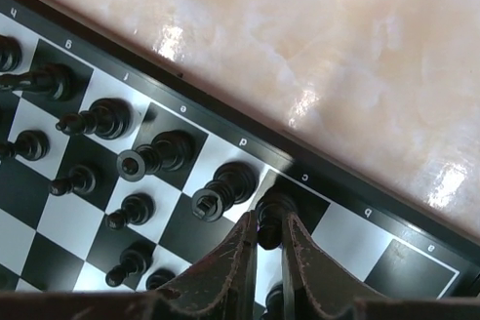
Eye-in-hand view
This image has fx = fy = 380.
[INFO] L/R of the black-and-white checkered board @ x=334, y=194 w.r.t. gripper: Right.
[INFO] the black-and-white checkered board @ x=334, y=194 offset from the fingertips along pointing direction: 0.020 metres.
